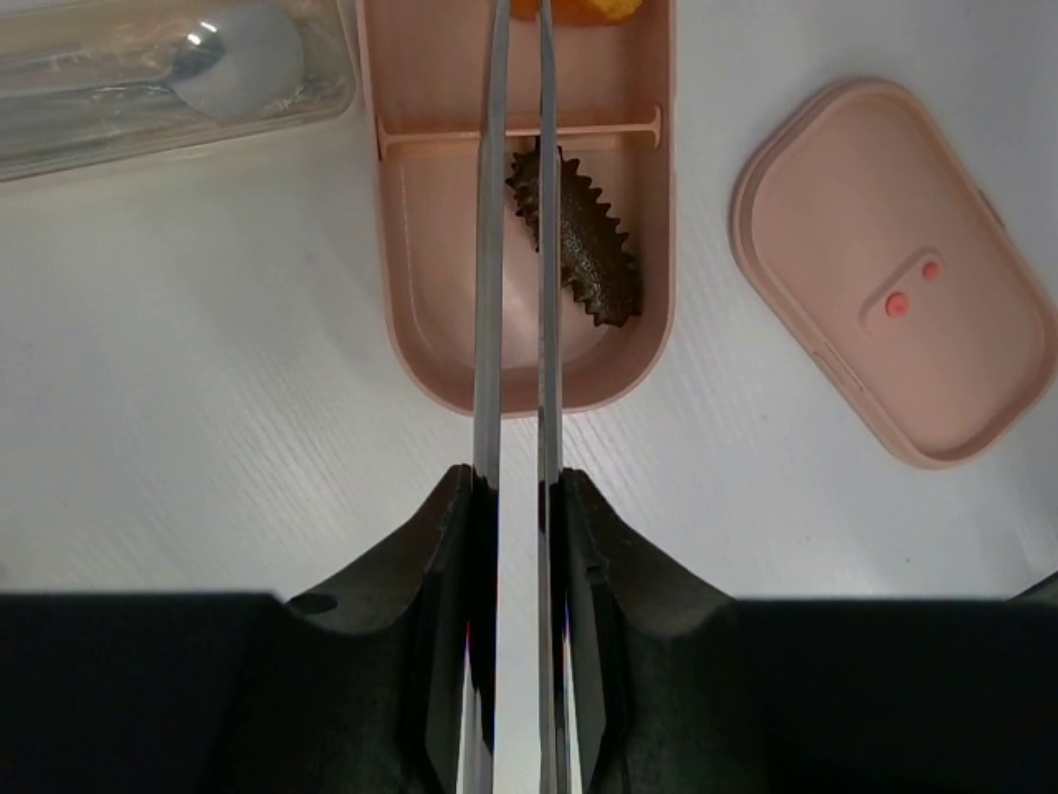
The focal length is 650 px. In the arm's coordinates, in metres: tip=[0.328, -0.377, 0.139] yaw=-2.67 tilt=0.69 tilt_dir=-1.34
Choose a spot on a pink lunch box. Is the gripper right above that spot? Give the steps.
Pink lunch box: at (438, 331)
Where the gripper would land: (470, 390)
Gap right in the picture ≈ -0.013 m
Gap up in the picture ≈ 0.026 m
Picture right, in the arm's axes = (cos(yaw), sin(yaw)) = (cos(-2.67), sin(-2.67)) = (-0.891, -0.454)
Picture up, in the arm's axes = (-sin(yaw), cos(yaw)) = (0.454, -0.891)
Move = gap right × picture right + gap up × picture up = -0.013 × (-0.891, -0.454) + 0.026 × (0.454, -0.891) = (0.023, -0.017) m
New position = tip + move = (0.328, -0.377) + (0.023, -0.017) = (0.351, -0.394) m
Distance to move = √(0.023² + (-0.017)²) = 0.029 m
Lined up (within 0.02 m)? 0.029 ≥ 0.02, so no
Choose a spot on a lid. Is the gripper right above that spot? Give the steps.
Lid: at (901, 273)
Where the gripper would land: (470, 390)
Gap right in the picture ≈ 0.193 m
Gap up in the picture ≈ 0.050 m
Picture right, in the arm's axes = (cos(yaw), sin(yaw)) = (cos(-2.67), sin(-2.67)) = (-0.891, -0.454)
Picture up, in the arm's axes = (-sin(yaw), cos(yaw)) = (0.454, -0.891)
Move = gap right × picture right + gap up × picture up = 0.193 × (-0.891, -0.454) + 0.050 × (0.454, -0.891) = (-0.149, -0.132) m
New position = tip + move = (0.328, -0.377) + (-0.149, -0.132) = (0.179, -0.509) m
Distance to move = √((-0.149)² + (-0.132)²) = 0.199 m
Lined up (within 0.02 m)? 0.199 ≥ 0.02, so no
